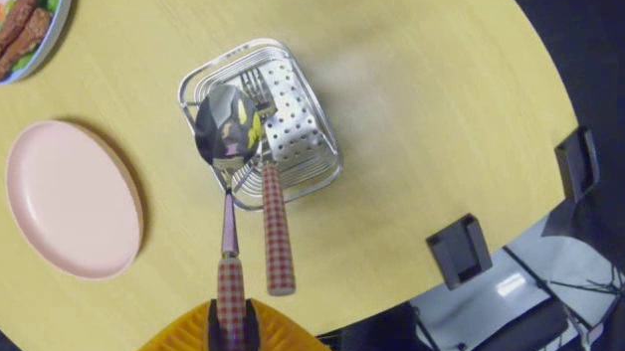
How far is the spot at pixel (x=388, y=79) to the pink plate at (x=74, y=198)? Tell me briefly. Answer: About 364 millimetres apart.
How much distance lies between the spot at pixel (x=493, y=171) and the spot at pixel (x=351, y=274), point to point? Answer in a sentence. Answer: My estimate is 187 millimetres.
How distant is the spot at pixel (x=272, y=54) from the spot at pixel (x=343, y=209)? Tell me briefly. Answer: ~173 millimetres
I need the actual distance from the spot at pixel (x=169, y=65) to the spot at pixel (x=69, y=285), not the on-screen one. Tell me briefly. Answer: Best guess: 361 millimetres.
